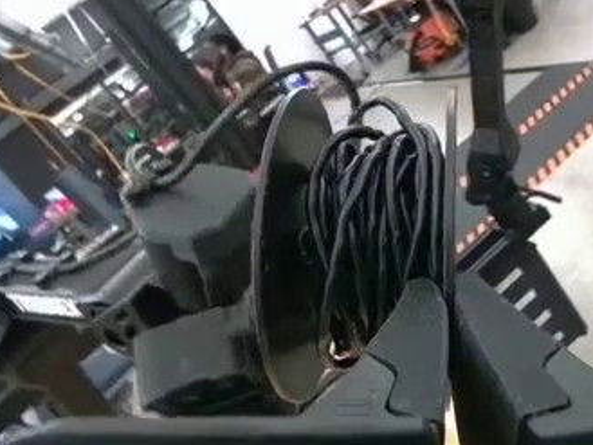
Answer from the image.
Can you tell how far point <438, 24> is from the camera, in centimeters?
~473.6 centimeters.

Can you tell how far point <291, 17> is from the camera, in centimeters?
~577.6 centimeters.

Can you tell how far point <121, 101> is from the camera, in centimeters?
~451.9 centimeters.

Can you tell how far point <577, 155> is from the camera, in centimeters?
~234.9 centimeters.

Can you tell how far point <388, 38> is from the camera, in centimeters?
~588.1 centimeters.

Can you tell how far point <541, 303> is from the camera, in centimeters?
~80.4 centimeters.

